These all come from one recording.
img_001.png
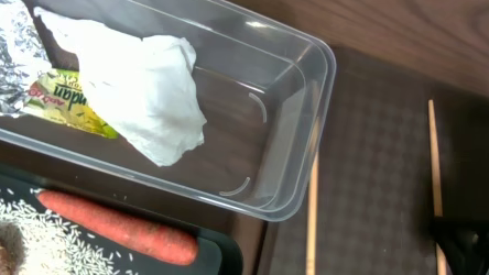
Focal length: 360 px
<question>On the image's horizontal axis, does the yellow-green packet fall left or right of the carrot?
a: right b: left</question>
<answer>b</answer>
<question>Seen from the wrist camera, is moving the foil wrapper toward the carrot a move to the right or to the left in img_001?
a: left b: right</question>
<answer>b</answer>
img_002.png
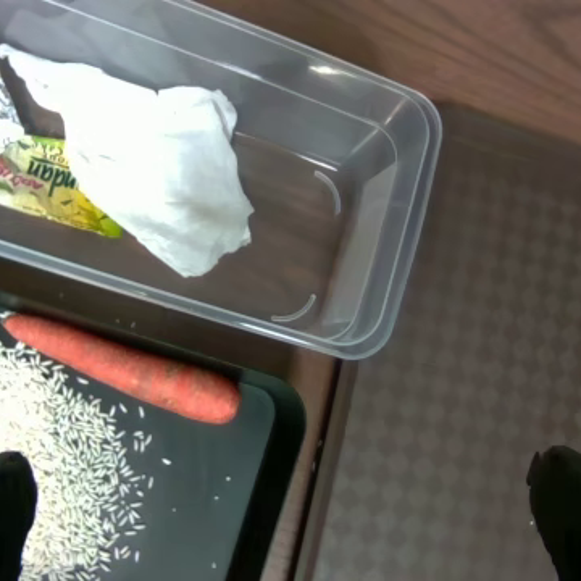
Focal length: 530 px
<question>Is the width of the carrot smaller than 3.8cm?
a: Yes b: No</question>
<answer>a</answer>
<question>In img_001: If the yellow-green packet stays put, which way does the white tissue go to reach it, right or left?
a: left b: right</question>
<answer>a</answer>
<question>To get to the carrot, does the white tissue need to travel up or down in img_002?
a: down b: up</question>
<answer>a</answer>
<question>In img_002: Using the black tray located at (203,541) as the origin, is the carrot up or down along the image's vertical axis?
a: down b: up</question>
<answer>b</answer>
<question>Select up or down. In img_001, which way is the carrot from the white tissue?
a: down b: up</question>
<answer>a</answer>
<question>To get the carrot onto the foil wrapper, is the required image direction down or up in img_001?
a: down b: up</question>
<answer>b</answer>
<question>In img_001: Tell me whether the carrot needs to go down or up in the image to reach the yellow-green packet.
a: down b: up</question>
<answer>b</answer>
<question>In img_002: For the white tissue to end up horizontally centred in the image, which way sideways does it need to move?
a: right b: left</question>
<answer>a</answer>
